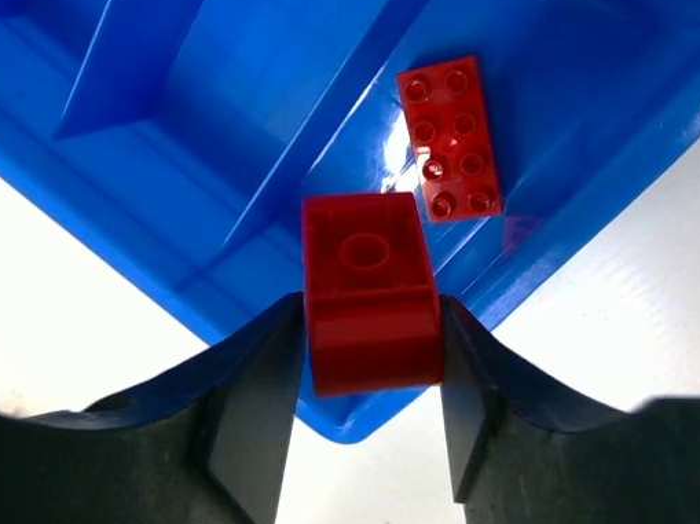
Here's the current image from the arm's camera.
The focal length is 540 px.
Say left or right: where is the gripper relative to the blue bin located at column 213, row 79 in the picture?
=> Right
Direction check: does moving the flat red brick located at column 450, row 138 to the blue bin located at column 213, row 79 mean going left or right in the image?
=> Left
